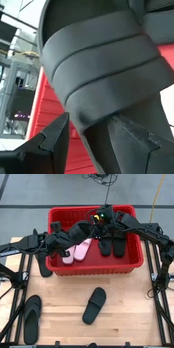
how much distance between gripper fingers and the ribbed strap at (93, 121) 5 millimetres
